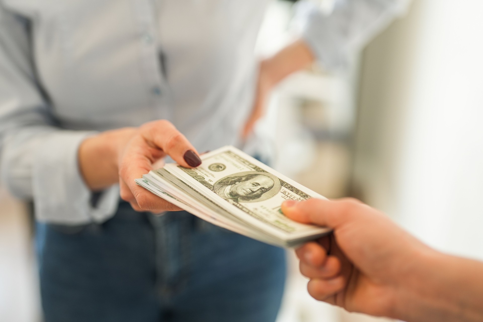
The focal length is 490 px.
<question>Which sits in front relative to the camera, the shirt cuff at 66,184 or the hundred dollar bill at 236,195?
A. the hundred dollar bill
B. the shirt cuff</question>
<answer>A. the hundred dollar bill</answer>
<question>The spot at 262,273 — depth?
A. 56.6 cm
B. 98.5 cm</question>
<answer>A. 56.6 cm</answer>
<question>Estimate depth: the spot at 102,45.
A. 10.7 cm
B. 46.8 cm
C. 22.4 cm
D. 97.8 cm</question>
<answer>B. 46.8 cm</answer>
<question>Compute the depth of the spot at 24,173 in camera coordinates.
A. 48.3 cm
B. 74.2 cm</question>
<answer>A. 48.3 cm</answer>
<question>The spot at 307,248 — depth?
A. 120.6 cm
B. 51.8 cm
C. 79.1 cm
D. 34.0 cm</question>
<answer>D. 34.0 cm</answer>
